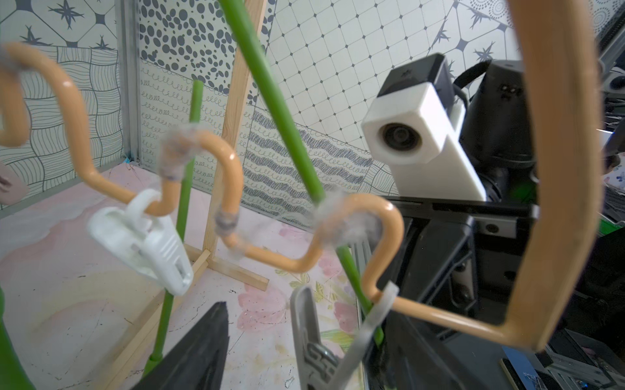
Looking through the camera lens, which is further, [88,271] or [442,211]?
[88,271]

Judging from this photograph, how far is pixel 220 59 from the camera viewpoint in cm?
55.1

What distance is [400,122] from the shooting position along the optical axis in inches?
4.01

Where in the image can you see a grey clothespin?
(314, 344)

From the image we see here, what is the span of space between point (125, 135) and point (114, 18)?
0.902 feet

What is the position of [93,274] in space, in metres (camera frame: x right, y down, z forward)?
(-0.366, 0.136, 0.374)

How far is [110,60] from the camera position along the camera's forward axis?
536 millimetres

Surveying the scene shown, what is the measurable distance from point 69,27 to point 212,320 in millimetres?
660

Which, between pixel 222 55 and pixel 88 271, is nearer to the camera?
pixel 88 271

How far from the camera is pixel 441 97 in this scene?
11.0 cm

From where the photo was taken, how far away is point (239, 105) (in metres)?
0.317

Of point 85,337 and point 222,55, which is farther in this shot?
point 222,55

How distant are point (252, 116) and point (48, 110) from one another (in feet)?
1.343

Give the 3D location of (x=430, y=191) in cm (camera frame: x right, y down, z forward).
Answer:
(8.1, 0.1, 14.5)

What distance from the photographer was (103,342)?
0.311m

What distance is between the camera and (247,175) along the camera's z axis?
27.22 inches

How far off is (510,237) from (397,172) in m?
0.068

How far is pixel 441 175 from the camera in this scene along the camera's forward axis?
13.0 centimetres
